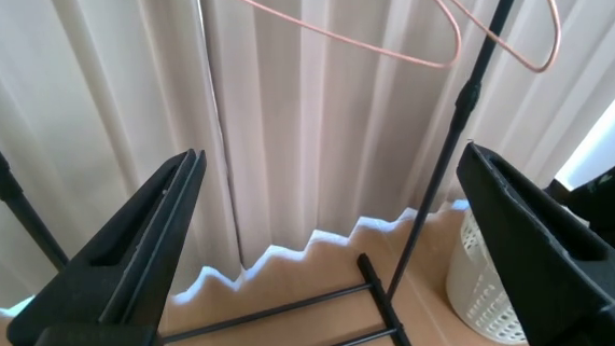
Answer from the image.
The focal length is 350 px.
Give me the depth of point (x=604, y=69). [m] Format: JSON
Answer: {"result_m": 1.210}
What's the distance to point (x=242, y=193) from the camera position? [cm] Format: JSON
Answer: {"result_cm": 103.6}
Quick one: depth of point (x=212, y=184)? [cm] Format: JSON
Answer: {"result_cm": 95.9}
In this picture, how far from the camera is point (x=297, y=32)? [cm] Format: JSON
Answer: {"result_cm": 78.0}
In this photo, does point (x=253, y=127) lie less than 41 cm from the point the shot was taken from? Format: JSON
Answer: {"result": false}
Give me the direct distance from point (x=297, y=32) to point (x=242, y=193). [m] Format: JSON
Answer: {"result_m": 0.478}
